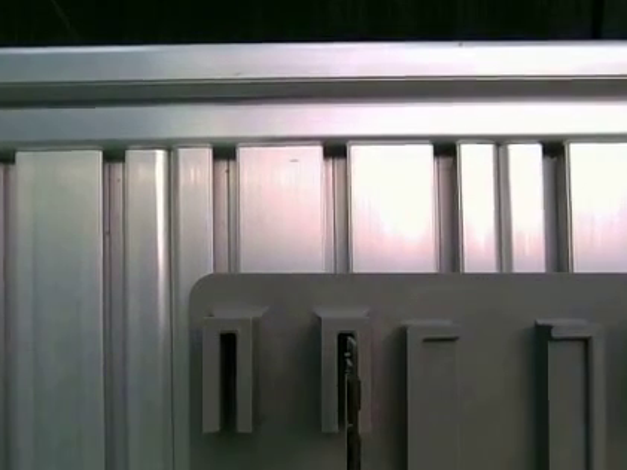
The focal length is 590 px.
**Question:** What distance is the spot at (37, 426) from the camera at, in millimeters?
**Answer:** 199 mm.

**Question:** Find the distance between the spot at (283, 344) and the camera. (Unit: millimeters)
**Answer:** 200 mm.

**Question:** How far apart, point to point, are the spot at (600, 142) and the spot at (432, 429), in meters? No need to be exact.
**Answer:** 0.12 m.

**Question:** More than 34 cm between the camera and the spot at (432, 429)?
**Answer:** No.

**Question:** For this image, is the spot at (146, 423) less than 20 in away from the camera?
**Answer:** Yes.

